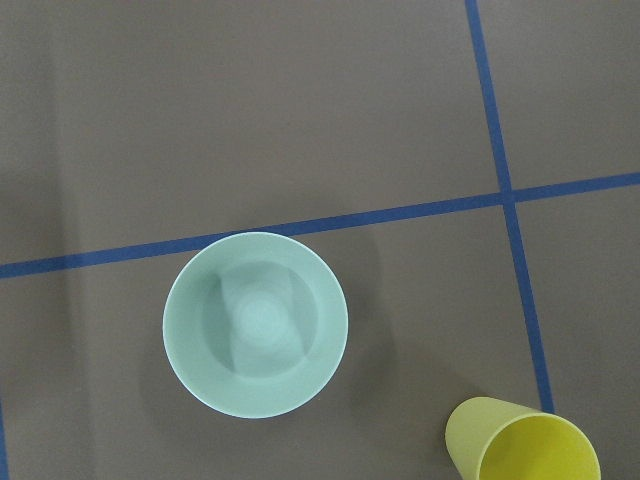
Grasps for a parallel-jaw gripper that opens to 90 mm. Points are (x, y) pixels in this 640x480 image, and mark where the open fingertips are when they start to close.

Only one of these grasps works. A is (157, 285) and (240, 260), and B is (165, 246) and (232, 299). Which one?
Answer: B

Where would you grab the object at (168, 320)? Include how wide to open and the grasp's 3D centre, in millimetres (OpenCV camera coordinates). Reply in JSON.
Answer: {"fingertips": [[174, 267], [215, 292]], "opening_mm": 33, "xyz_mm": [-88, 26, 324]}

